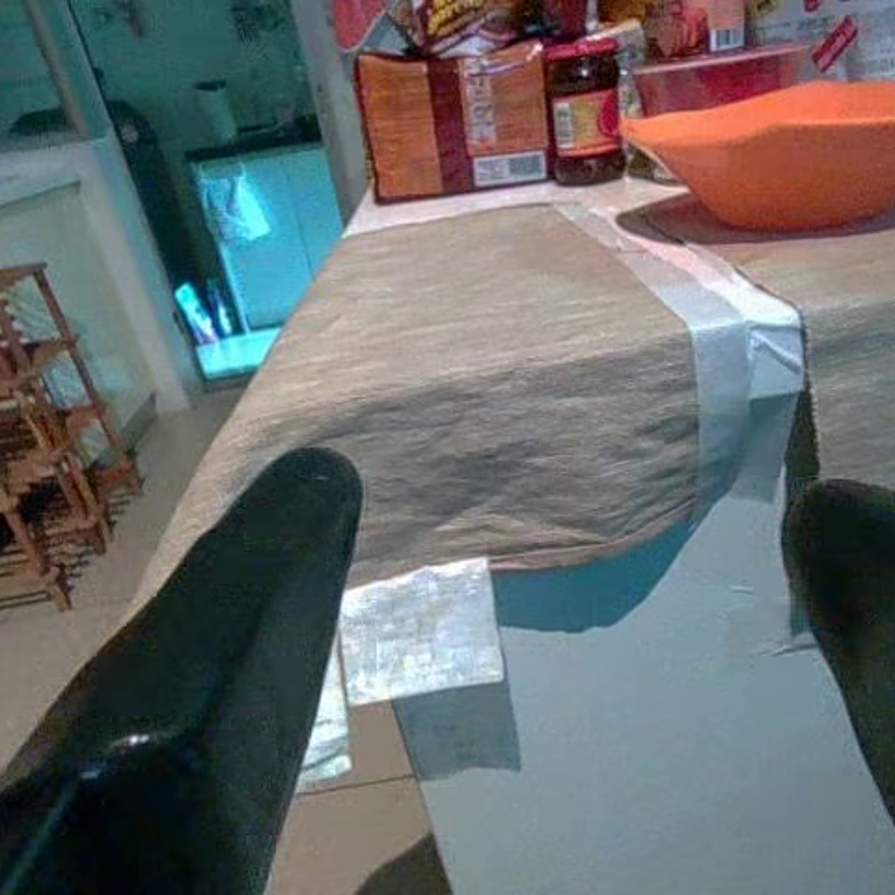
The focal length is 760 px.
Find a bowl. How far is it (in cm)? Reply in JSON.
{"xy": [703, 82], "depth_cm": 51.9}
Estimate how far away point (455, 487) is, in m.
0.312
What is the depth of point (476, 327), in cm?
33.5
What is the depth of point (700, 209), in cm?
47.8
